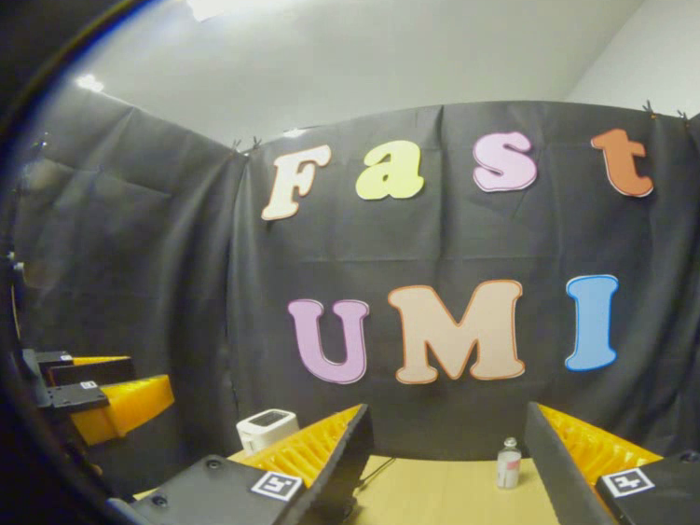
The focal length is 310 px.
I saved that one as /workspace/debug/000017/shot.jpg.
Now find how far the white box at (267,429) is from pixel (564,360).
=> My estimate is 35.4 inches.
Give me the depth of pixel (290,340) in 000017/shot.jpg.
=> Roughly 38.5 inches.
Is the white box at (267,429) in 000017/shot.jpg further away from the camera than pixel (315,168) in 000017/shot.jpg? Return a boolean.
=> False
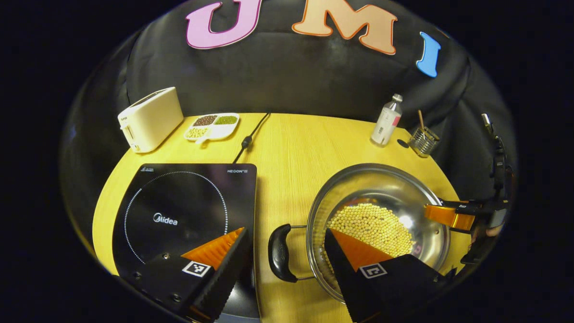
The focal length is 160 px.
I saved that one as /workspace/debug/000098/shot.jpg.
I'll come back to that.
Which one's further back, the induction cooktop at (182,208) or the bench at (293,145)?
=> That would be the bench.
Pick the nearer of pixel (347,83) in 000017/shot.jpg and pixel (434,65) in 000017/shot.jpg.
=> Pixel (434,65) in 000017/shot.jpg is closer.
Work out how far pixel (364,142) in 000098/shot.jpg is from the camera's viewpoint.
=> It's about 17.2 inches away.
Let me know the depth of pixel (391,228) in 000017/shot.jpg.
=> It's about 34.8 inches away.
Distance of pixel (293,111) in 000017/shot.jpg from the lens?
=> Its depth is about 79.8 inches.
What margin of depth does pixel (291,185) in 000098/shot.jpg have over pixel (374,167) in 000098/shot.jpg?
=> Depth difference is 2.9 inches.
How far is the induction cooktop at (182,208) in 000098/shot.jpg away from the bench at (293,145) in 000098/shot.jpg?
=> Estimated: 11.8 inches.
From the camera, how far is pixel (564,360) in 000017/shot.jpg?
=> The depth is 23.6 inches.
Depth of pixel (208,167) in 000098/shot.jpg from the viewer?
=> That's 9.6 inches.
